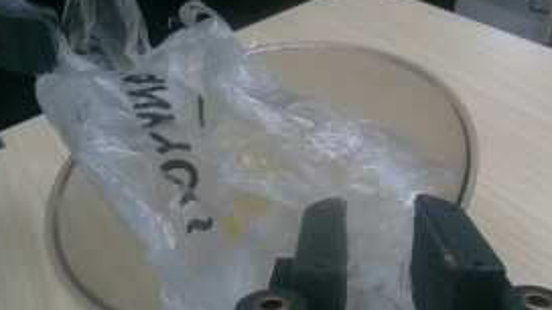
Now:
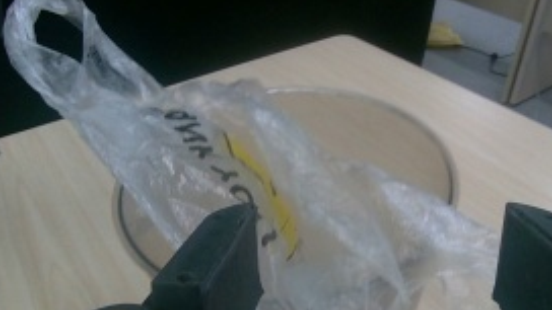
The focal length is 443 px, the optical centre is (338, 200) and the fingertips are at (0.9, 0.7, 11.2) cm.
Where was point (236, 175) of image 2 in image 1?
[187, 147]
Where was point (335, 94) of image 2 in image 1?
[327, 47]
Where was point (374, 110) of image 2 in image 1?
[375, 62]
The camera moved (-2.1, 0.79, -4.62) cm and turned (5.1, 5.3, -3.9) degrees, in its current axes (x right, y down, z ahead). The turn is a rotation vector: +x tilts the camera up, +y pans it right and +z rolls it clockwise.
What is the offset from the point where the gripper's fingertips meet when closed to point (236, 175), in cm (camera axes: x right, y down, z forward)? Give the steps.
In image 1: (187, 147)
Lens distortion: small
Corrected for the turn = (187, 147) rotated by (-5.1, -5.3, 3.9) degrees = (144, 174)
Shift in x = 144 - 236 = -92 px
Pixels from centre = 144 - 338 = -194 px
Depth = (focal length * move right - pixels from centre * move ahead) / shift = (443 * (-2.1) - (-194) * (-4.62)) / (-92) = (-930.3 - 896.28) / (-92) = -1826.58 / (-92) = 19.9 cm
Right of the camera = (x - centre x) * depth / focal length = (236 - 338) * 19.9 / 443 = -4.6 cm
Down from the camera = (y - centre y) * depth / focal length = (175 - 200) * 19.9 / 443 = -1.1 cm
Offset = (right, down, depth) - fingertips = (-4.6, -1.1, 19.9) - (0.9, 0.7, 11.2) = (-5.5, -1.8, 8.7) cm
Would closing now pinch that exact spot? no
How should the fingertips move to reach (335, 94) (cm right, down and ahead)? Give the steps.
In image 1: (327, 47)
Lens distortion: small
Corrected for the turn = (327, 47) rotated by (-5.1, -5.3, 3.9) degrees = (296, 87)
Shift in x = 296 - 335 = -39 px
Pixels from centre = 296 - 338 = -42 px
Depth = (focal length * move right - pixels from centre * move ahead) / shift = (443 * (-2.1) - (-42) * (-4.62)) / (-39) = (-930.3 - 194.04) / (-39) = -1124.34 / (-39) = 28.8 cm
Right of the camera = (x - centre x) * depth / focal length = (335 - 338) * 28.8 / 443 = -0.2 cm
Down from the camera = (y - centre y) * depth / focal length = (94 - 200) * 28.8 / 443 = -6.9 cm
Offset = (right, down, depth) - fingertips = (-0.2, -6.9, 28.8) - (0.9, 0.7, 11.2) = (-1.1, -7.6, 17.6) cm
Would closing now pinch that exact spot? no
